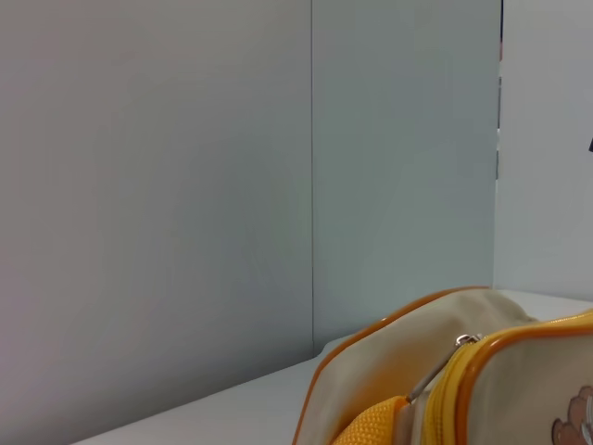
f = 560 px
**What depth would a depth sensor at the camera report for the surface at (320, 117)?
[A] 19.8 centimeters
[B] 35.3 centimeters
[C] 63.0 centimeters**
C

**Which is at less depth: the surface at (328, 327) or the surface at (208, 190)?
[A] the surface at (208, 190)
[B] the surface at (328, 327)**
A

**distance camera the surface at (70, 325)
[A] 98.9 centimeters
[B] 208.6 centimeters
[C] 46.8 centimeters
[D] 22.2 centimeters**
C

